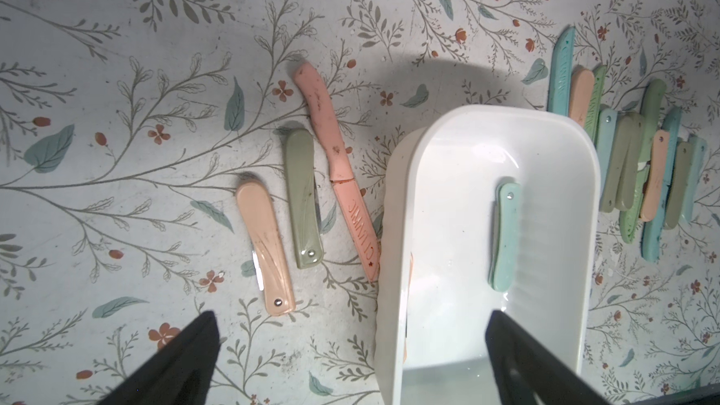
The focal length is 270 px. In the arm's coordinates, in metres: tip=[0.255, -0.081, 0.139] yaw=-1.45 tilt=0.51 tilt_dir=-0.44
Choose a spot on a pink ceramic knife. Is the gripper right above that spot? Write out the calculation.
Pink ceramic knife: at (309, 81)
Where the gripper would land: (306, 232)
Gap right in the picture ~ 0.003 m
Gap up in the picture ~ 0.104 m
Picture right, in the arm's axes = (cos(yaw), sin(yaw)) = (cos(-1.45), sin(-1.45)) = (0.121, -0.993)
Picture up, in the arm's axes = (-sin(yaw), cos(yaw)) = (0.993, 0.121)
Move = gap right * picture right + gap up * picture up = 0.003 * (0.121, -0.993) + 0.104 * (0.993, 0.121) = (0.104, 0.010) m
New position = tip + move = (0.255, -0.081) + (0.104, 0.010) = (0.359, -0.071) m
Distance to move = sqrt(0.104**2 + 0.010**2) = 0.104 m
Lined up (within 0.02 m)? 0.104 >= 0.02, so no
